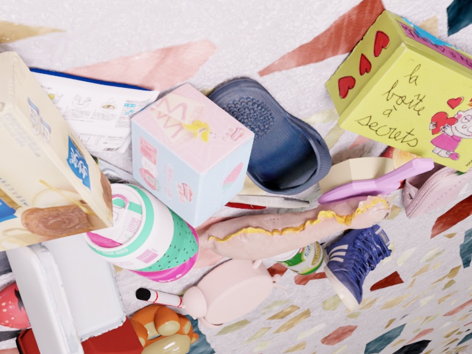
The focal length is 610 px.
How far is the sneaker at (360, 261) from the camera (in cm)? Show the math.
Edge pixels: (379, 226), (337, 295)
Physical size parallel to the image plane ~ 14.0 cm
Size in pixels = sqrt((379 - 337)**2 + (295 - 226)**2) = 81 px
Depth = focal length * physical size / size in pixels = 610 * 14.0 / 81 = 105.4 cm
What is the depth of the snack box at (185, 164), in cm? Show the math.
Edge pixels: (137, 113), (238, 194)
Physical size parallel to the image plane ~ 13.2 cm
Size in pixels = sqrt((238 - 137)**2 + (194 - 113)**2) = 129 px
Depth = focal length * physical size / size in pixels = 610 * 13.2 / 129 = 62.4 cm
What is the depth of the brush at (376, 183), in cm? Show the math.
Edge pixels: (319, 204), (434, 163)
Physical size parallel to the image plane ~ 16.4 cm
Size in pixels = sqrt((434 - 319)**2 + (204 - 163)**2) = 122 px
Depth = focal length * physical size / size in pixels = 610 * 16.4 / 122 = 82.0 cm
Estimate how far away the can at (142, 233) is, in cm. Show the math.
Edge pixels: (112, 202), (198, 248)
Physical size parallel to the image plane ~ 11.5 cm
Size in pixels = sqrt((198 - 112)**2 + (248 - 202)**2) = 98 px
Depth = focal length * physical size / size in pixels = 610 * 11.5 / 98 = 71.6 cm
